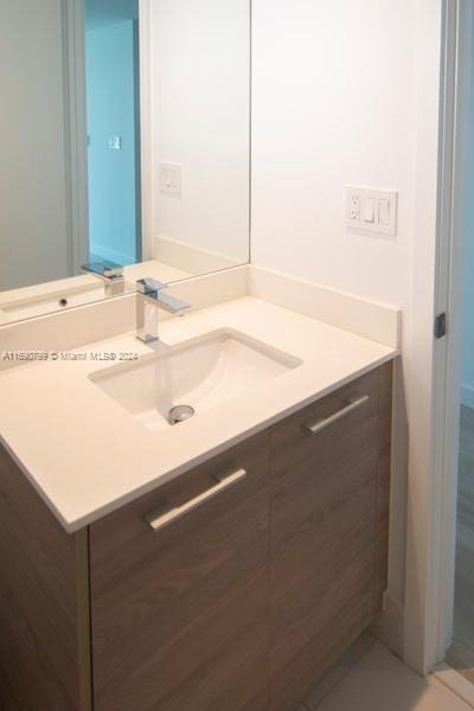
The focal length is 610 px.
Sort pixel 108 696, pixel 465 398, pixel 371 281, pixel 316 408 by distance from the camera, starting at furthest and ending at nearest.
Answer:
pixel 465 398, pixel 371 281, pixel 316 408, pixel 108 696

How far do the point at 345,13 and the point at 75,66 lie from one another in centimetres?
63

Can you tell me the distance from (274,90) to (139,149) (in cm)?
40

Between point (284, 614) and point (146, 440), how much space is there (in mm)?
535

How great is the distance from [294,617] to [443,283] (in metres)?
0.81

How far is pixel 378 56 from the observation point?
4.46 feet

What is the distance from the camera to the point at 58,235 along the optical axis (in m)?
1.40

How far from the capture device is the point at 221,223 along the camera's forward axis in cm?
181

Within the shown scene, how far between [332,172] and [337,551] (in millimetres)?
923

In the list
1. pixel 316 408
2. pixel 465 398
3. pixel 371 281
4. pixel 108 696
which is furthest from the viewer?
pixel 465 398

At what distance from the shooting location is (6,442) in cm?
106

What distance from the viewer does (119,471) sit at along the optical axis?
969 millimetres

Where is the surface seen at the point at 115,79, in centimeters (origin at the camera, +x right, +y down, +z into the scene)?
(-29, -65, 144)

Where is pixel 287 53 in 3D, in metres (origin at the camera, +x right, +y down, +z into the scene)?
(0.13, -0.78, 1.57)

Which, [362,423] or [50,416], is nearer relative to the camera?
[50,416]

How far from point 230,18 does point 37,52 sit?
2.15 ft

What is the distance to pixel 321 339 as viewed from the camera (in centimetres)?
154

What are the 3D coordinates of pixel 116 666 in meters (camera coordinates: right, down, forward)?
(-0.19, 0.50, 0.98)

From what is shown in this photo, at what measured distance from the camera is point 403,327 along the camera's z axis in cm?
145

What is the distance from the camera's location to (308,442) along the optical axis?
1270 mm

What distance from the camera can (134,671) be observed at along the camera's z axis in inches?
39.6

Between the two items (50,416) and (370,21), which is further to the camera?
(370,21)

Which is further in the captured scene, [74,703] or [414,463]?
[414,463]
